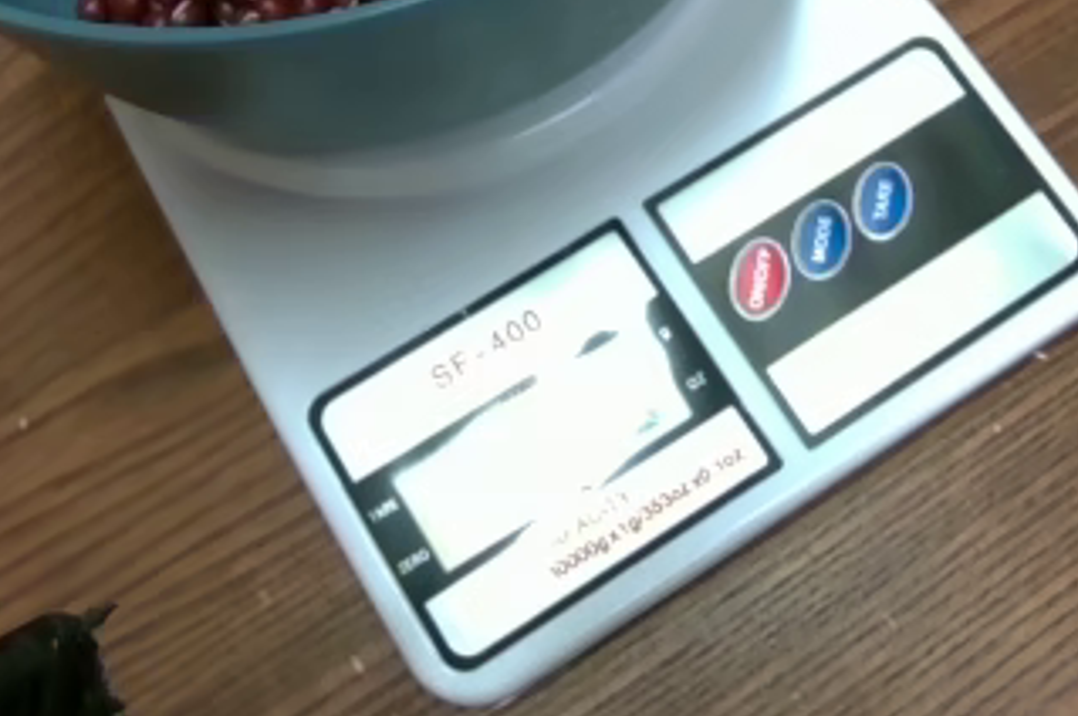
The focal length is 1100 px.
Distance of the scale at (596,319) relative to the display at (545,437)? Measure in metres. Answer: 0.024 metres
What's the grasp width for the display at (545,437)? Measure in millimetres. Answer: 67 millimetres
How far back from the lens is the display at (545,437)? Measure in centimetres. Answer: 19.8 centimetres
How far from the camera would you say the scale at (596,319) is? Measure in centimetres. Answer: 20.4 centimetres
